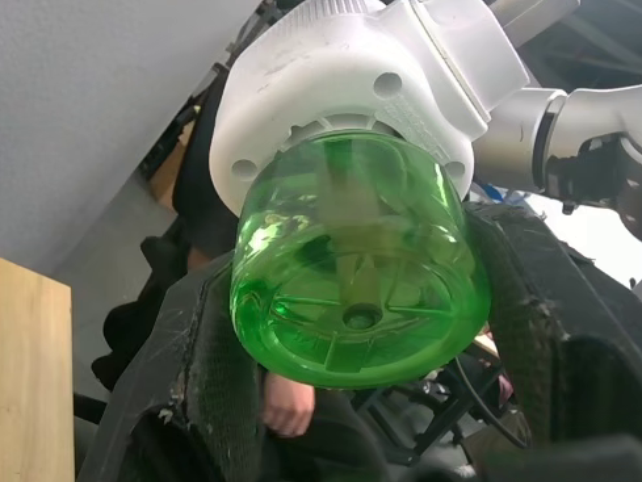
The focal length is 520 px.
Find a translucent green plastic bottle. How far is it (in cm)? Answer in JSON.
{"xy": [361, 288], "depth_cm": 8.8}
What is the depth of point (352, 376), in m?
0.097
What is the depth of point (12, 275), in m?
0.423
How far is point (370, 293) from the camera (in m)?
0.088
